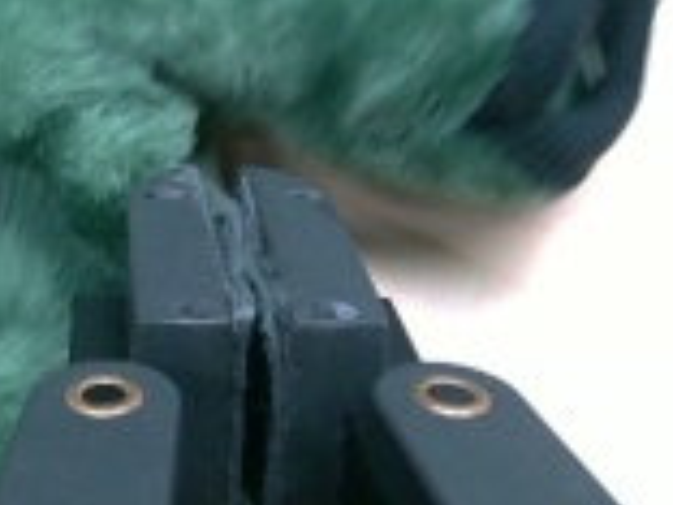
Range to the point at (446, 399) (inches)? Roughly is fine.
3 in.
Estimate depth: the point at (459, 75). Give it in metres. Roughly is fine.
0.13 m.
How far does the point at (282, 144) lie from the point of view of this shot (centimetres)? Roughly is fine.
13 cm.
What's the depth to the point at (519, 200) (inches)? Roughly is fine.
6 in.
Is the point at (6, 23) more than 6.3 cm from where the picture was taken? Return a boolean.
True
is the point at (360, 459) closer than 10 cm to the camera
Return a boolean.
True
